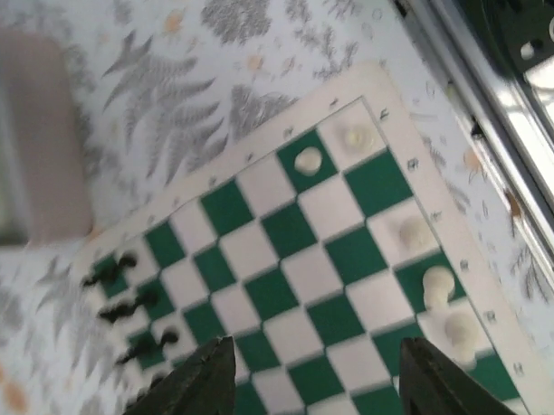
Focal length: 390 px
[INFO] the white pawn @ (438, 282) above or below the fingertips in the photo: above
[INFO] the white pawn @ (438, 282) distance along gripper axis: 14 centimetres
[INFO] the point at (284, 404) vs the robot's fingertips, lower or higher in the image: lower
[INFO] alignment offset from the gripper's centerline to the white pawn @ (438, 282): right: 8 centimetres, down: 7 centimetres
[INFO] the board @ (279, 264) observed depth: 30 centimetres
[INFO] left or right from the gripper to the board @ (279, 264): left
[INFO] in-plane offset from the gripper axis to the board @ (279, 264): left: 3 centimetres, down: 9 centimetres
